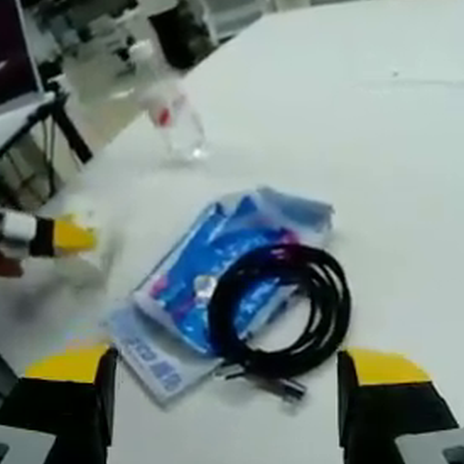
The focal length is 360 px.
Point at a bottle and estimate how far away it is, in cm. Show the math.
Pixel: (161, 95)
Endpoints: (147, 114), (183, 91)
Size in the image = √((183 − 147)² + (114 − 91)²) = 43 px
Physical size ≈ 5.6 cm
Distance = focal length × physical size / size in the image = 360 × 5.6 / 43 = 46.9 cm
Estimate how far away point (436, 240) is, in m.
0.257
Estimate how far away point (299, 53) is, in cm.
71.2
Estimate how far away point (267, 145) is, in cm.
46.7
